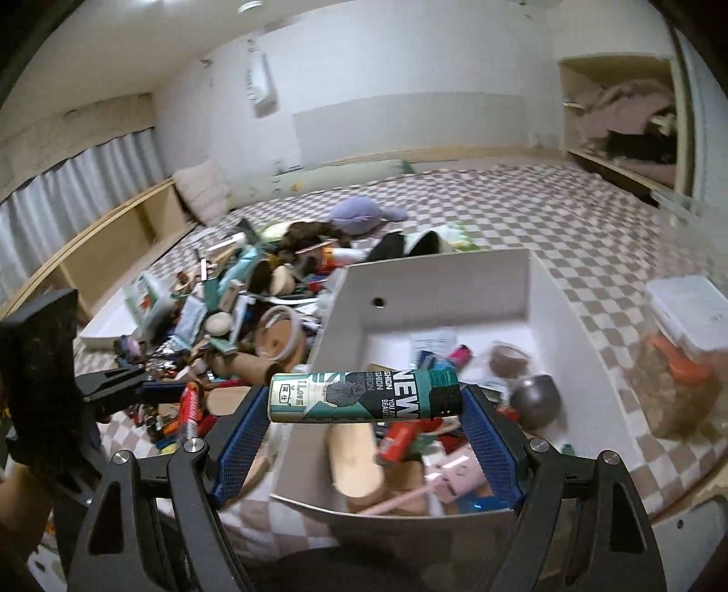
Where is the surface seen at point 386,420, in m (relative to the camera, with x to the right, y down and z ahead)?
(0.008, 0.042, 0.106)

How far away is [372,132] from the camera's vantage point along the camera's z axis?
3.697 ft

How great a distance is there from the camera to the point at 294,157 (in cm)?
122.0

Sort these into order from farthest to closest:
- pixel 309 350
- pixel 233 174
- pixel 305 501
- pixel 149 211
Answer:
1. pixel 233 174
2. pixel 149 211
3. pixel 309 350
4. pixel 305 501

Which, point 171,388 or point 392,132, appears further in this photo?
point 392,132

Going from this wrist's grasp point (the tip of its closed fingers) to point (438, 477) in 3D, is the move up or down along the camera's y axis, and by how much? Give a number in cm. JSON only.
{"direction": "down", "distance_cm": 9.9}

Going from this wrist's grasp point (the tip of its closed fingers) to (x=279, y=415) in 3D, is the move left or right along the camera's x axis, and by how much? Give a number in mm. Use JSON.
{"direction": "left", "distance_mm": 36}

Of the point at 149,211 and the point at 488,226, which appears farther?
the point at 149,211

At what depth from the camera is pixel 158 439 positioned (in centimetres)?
31.2

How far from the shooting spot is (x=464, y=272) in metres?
0.36

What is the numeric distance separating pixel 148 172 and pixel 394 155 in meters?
1.36

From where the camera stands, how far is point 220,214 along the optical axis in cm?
117.4

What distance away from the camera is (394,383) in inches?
4.34

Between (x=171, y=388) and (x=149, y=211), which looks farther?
(x=149, y=211)

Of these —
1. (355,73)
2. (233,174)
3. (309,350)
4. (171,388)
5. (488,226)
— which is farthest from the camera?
(233,174)

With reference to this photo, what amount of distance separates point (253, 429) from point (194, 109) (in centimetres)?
171.0

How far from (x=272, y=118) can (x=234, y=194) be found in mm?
438

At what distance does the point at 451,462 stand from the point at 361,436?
86mm

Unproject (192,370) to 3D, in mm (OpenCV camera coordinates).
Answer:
(-291, 95, 397)

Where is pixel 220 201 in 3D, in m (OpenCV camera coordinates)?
(-0.723, -0.556, 1.172)

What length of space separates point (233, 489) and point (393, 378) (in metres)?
0.07

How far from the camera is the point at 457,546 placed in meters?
0.18

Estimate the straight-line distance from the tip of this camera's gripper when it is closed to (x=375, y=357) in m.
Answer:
0.26

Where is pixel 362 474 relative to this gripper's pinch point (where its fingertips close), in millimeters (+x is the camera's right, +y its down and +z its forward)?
(-5, 100, 82)

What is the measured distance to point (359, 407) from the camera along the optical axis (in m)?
0.10

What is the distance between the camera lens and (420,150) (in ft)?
3.81

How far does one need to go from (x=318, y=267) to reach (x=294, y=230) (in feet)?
0.33
